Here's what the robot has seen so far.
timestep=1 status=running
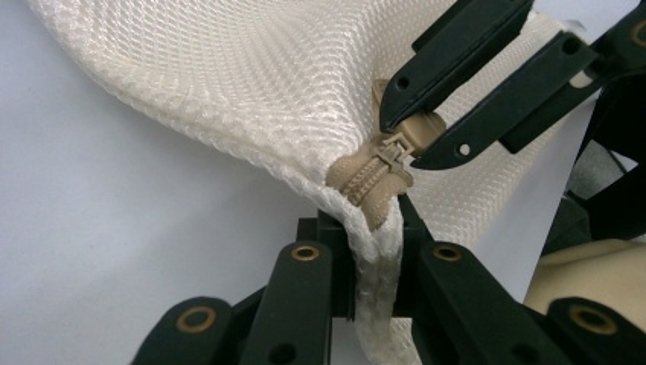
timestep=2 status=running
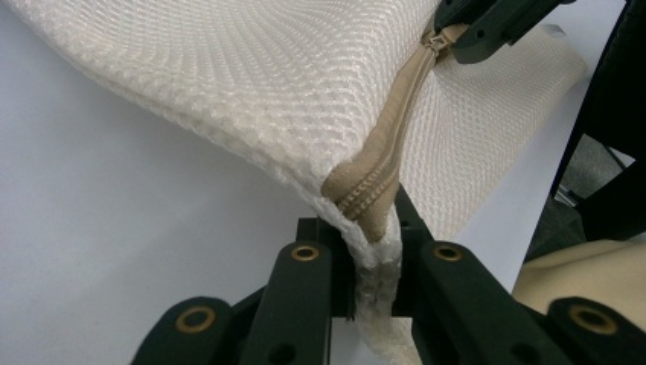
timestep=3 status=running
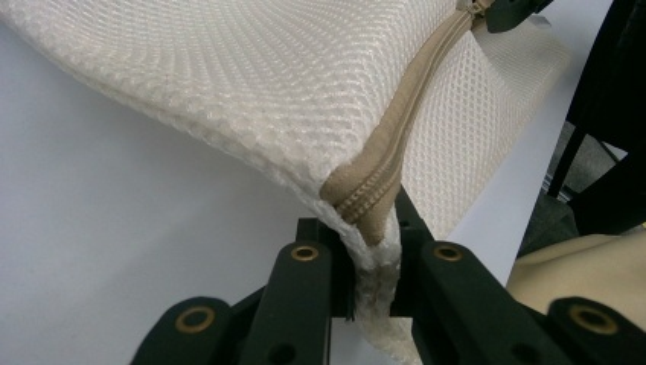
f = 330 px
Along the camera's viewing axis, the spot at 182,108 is 8.1 centimeters out.
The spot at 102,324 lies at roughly 9.2 centimeters from the camera.
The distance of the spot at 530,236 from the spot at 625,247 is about 5.7 centimeters.
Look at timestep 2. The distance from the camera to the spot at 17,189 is 10.0 centimeters.
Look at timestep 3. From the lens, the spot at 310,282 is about 6.1 centimeters away.
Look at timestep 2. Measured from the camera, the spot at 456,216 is 13.4 centimeters away.
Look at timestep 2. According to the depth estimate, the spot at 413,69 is 12.7 centimeters from the camera.
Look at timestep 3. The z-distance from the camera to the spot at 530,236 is 25.5 centimeters.
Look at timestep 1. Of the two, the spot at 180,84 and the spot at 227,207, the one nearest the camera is the spot at 180,84.
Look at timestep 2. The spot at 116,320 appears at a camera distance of 9.2 centimeters.
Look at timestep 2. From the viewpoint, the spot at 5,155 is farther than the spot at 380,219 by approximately 2.8 centimeters.
